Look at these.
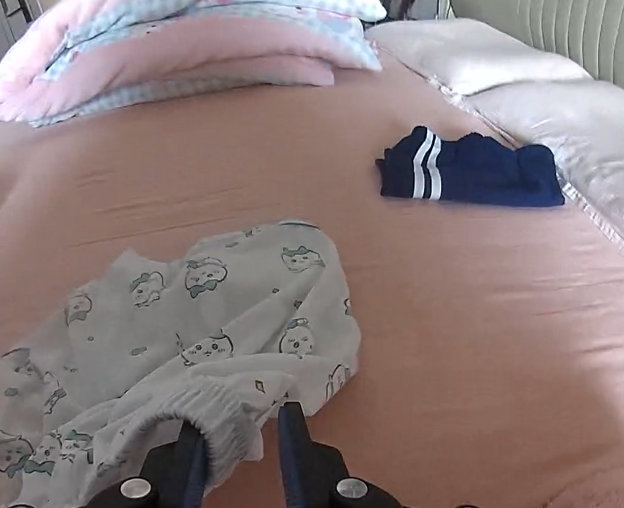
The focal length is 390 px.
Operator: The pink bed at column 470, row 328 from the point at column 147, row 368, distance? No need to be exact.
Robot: About 24 centimeters
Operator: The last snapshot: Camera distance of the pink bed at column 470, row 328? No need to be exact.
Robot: About 30 centimeters
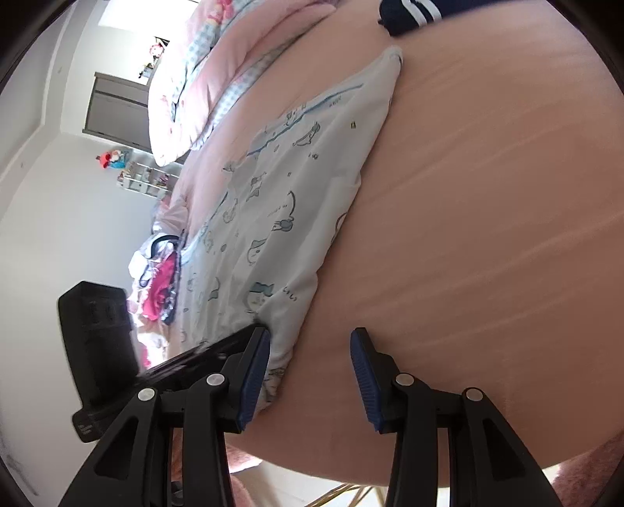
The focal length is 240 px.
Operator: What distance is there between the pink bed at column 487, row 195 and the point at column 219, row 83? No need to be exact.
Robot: About 79 centimeters
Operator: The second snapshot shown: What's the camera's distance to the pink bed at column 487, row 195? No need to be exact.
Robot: About 9 centimeters
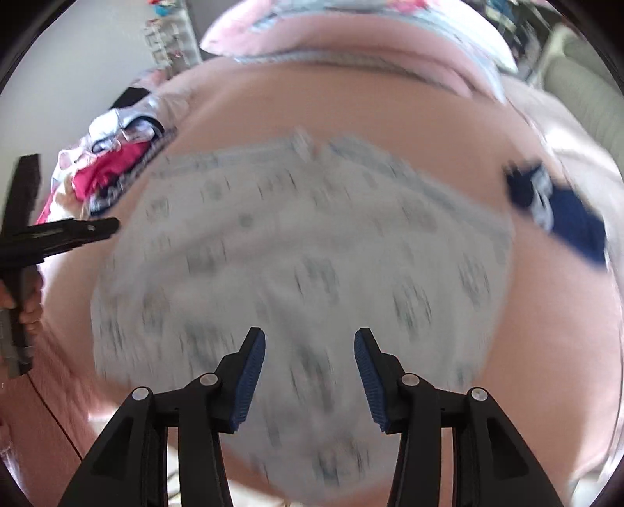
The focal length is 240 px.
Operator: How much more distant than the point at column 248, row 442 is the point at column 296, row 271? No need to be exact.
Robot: About 7 centimeters
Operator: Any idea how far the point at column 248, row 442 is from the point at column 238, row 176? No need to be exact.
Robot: About 30 centimeters
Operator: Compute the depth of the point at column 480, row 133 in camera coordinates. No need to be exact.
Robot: About 33 centimeters
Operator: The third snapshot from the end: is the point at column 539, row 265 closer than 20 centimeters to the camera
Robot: Nope
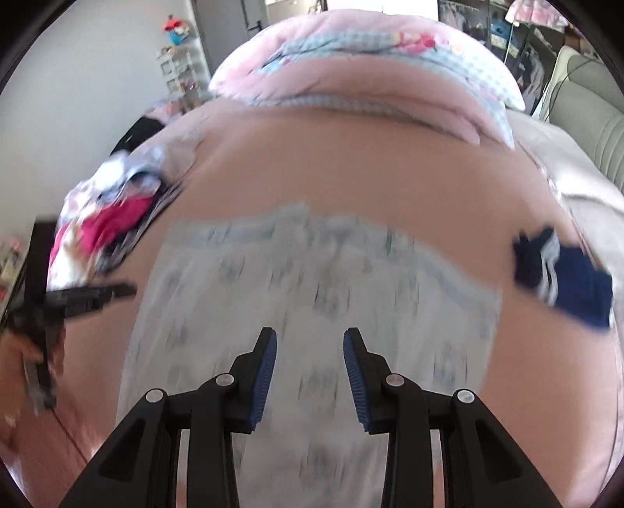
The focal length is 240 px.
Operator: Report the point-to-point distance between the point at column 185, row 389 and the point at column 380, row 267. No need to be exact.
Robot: About 25 centimeters
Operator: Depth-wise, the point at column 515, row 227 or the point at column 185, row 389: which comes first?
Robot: The point at column 185, row 389
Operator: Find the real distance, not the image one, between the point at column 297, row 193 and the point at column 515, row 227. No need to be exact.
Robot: About 36 centimeters
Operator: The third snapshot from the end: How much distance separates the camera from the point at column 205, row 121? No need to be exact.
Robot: About 68 centimeters
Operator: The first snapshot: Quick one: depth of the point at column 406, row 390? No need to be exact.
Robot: About 26 centimeters
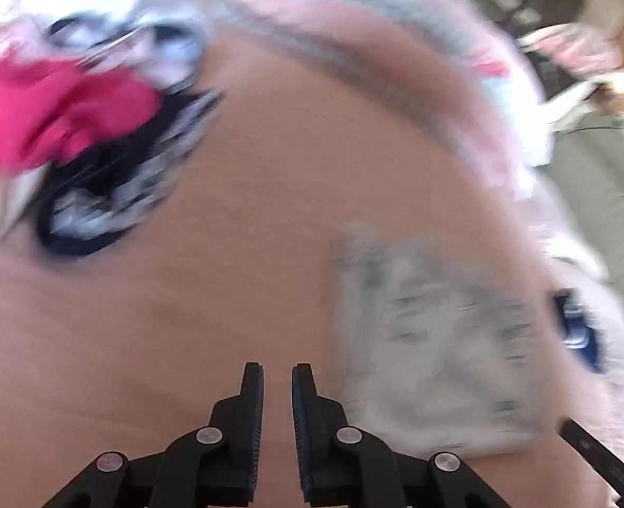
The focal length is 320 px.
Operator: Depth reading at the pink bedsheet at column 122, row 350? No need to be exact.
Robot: About 13 centimeters
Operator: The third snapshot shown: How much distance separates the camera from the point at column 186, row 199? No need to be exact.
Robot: About 29 centimeters
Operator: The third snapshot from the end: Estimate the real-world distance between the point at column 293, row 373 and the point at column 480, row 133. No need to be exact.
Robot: About 51 centimeters
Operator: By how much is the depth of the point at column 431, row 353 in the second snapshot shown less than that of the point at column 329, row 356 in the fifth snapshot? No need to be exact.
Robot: 9 centimeters
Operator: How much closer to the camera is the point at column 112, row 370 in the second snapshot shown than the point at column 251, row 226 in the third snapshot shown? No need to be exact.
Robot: 13 centimeters
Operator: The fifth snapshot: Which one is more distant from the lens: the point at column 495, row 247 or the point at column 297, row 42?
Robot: The point at column 297, row 42
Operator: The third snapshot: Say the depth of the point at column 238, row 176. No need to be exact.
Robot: About 29 centimeters
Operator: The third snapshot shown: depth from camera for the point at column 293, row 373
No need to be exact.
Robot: About 18 centimeters
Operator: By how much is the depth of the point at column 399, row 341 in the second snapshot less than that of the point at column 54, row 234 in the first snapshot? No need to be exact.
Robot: 35 centimeters
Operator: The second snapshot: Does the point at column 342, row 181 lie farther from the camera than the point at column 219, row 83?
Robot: Nope
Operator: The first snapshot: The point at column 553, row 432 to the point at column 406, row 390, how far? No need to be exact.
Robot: About 12 centimeters
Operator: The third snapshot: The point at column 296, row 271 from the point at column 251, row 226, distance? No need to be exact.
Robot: About 7 centimeters
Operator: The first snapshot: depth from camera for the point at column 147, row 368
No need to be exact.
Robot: About 22 centimeters
